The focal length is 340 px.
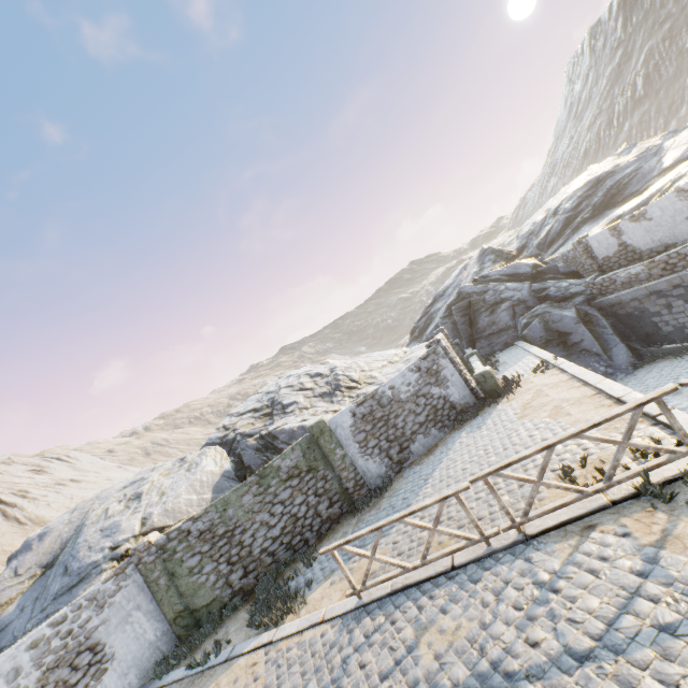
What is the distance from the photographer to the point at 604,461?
21.1 feet

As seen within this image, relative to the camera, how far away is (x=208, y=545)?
1065cm

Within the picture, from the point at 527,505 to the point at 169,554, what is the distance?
1016cm

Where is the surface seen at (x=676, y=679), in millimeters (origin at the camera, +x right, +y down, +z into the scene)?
(3106, 3136, 3211)

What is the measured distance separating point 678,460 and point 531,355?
11.3 metres

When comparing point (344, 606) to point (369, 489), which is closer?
point (344, 606)

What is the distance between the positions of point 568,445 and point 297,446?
7945 mm

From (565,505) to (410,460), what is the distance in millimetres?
7182

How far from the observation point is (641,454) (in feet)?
19.5

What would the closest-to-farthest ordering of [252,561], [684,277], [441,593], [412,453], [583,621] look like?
[583,621] < [441,593] < [252,561] < [412,453] < [684,277]

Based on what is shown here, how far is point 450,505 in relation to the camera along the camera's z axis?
27.3 feet

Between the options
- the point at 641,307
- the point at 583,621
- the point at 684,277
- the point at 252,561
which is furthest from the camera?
the point at 641,307

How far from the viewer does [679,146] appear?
2316cm

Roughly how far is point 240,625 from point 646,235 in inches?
840

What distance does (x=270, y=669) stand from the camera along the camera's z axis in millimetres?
6848

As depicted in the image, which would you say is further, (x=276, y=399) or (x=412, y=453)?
(x=276, y=399)

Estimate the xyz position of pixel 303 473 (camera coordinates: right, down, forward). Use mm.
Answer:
(-1375, 4419, 11734)

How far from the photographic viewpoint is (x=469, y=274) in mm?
28516

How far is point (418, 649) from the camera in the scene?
5.19 metres

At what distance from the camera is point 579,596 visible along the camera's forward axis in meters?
4.46

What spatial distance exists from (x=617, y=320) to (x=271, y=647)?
20.1m

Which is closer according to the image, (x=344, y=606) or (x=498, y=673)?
(x=498, y=673)

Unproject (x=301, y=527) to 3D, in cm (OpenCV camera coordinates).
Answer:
(-140, 605, 1135)
